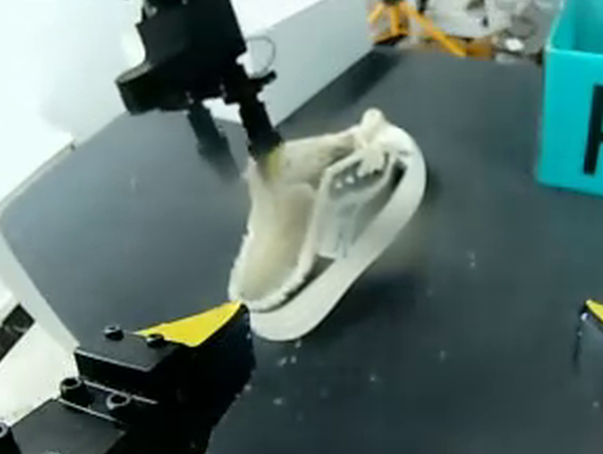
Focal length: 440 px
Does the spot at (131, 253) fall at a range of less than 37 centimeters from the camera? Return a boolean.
false

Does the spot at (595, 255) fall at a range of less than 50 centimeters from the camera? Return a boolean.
true

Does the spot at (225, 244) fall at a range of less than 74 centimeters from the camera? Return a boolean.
true

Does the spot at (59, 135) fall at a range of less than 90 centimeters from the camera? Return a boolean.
false

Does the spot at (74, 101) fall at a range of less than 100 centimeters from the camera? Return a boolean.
false

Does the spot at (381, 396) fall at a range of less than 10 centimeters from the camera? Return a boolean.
false

